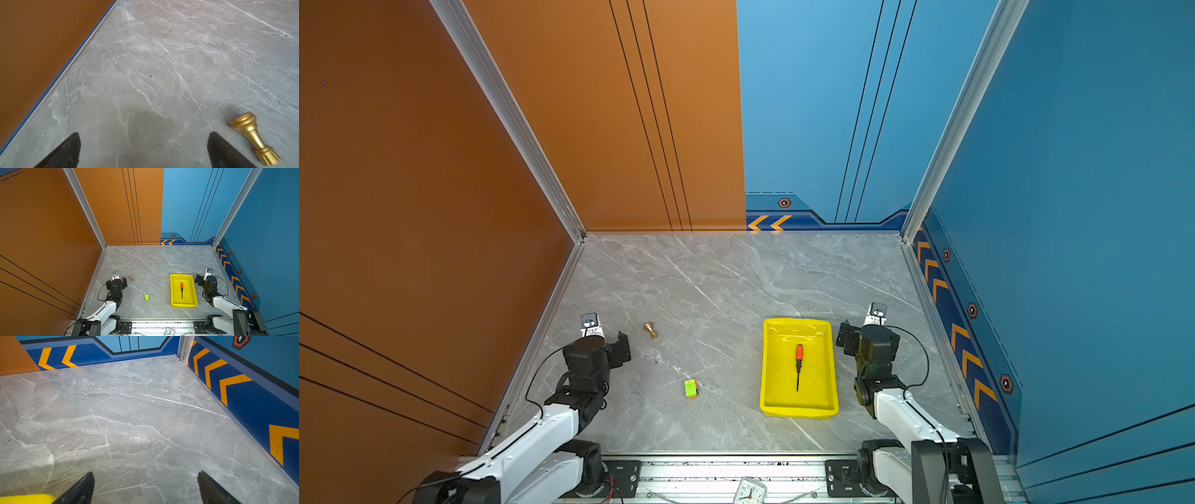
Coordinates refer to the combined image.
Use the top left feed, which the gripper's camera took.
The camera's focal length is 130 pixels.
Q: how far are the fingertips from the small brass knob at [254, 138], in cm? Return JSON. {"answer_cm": 13.6}
